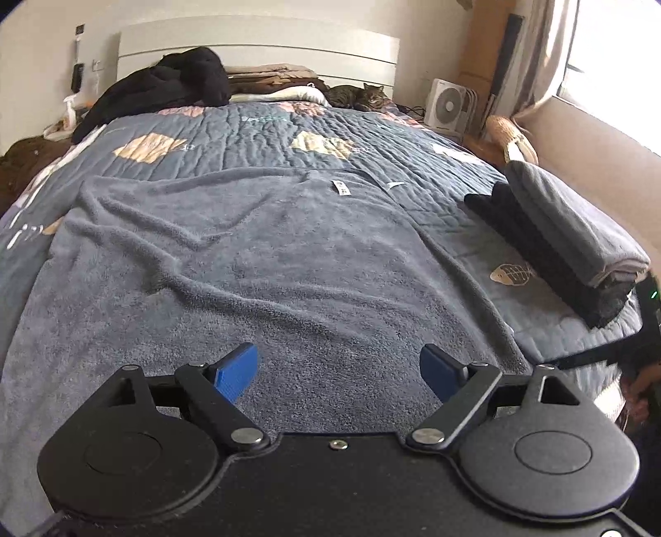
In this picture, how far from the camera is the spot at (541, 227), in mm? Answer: 512 millimeters, roughly.
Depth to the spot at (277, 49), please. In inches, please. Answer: It's 54.3 inches away.
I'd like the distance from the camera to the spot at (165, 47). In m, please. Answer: Depth: 1.140 meters.
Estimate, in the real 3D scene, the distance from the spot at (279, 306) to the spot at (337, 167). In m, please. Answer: I'd say 0.522 meters.
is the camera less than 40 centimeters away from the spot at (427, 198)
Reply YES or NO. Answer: NO
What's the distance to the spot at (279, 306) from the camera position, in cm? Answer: 33.9 centimeters from the camera.
